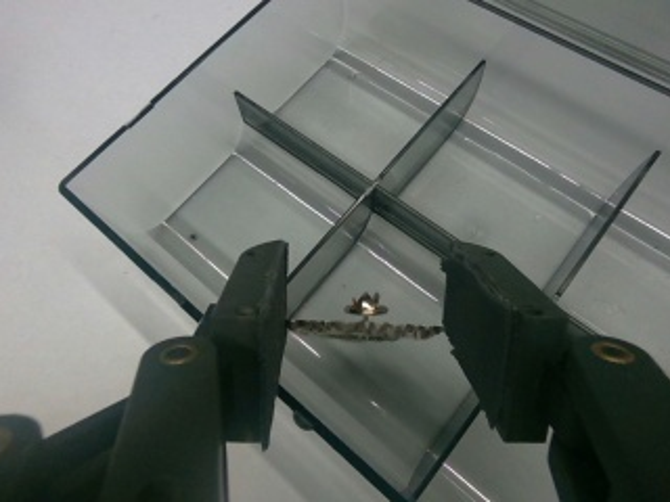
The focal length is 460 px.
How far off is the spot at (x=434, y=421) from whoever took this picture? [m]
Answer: The camera is 0.134 meters from the spot at (x=434, y=421).
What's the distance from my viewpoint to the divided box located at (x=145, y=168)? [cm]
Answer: It's about 14.2 centimeters away.
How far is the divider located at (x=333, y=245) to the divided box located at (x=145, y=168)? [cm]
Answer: Estimated: 6.5 centimeters.
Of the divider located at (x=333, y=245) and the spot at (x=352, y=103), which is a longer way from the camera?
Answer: The spot at (x=352, y=103) is further away.
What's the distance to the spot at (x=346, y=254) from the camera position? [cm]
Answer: I'd estimate 15.3 centimeters.
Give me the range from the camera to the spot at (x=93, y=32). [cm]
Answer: 20.7 centimeters, roughly.
